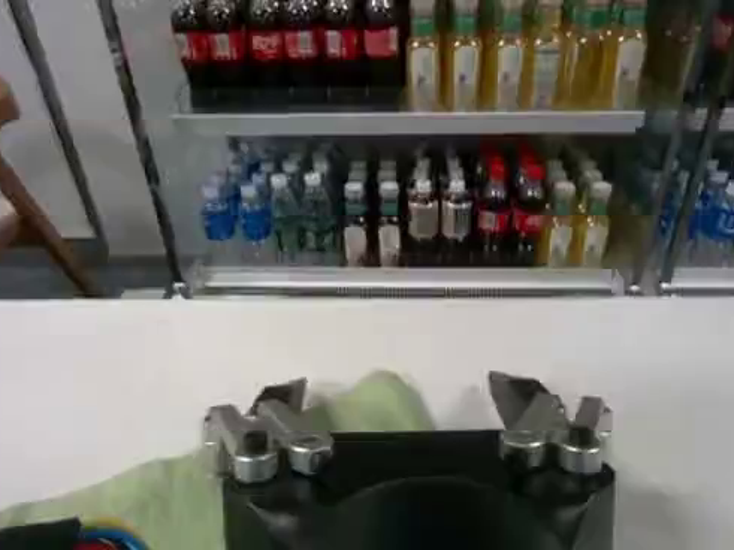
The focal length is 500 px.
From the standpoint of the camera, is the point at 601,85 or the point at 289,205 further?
the point at 289,205

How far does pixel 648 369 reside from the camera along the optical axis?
0.747 ft

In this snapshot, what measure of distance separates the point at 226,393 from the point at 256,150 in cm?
108.1

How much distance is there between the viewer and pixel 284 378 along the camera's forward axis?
236mm

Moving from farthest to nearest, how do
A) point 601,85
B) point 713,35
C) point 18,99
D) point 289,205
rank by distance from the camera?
point 18,99 → point 289,205 → point 601,85 → point 713,35

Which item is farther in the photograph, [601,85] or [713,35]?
[601,85]

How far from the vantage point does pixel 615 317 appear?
264mm

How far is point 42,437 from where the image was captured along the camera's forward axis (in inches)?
8.38

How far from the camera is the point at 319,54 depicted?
91.2 cm

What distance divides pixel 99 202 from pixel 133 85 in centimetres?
106.0

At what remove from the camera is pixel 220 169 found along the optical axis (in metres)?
1.242

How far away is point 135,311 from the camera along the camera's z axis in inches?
11.42

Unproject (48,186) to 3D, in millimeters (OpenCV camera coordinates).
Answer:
(-1098, -306, 1752)

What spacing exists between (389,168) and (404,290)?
0.277m

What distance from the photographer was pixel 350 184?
3.422ft

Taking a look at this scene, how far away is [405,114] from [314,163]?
268 millimetres

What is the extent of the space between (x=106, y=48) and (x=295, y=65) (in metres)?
0.891

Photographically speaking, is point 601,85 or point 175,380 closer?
point 175,380

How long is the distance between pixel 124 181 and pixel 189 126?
886 mm

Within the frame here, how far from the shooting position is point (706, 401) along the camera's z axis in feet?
0.687

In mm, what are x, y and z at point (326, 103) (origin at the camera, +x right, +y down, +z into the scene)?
(-76, -326, 953)

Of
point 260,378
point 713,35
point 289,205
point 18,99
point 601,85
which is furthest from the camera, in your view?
point 18,99

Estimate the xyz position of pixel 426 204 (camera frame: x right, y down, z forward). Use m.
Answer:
(0.124, -0.146, 1.019)
